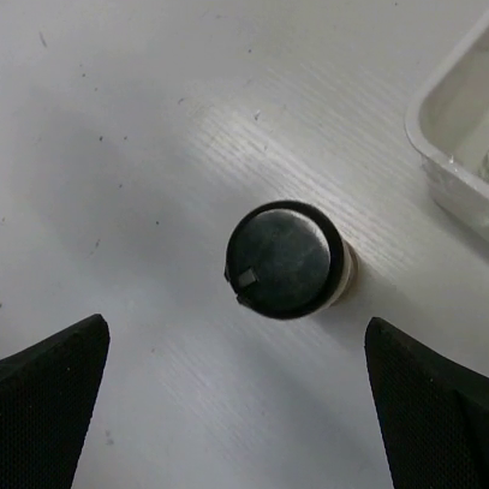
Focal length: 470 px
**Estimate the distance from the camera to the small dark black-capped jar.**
about 156 mm

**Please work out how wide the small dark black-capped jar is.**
about 40 mm

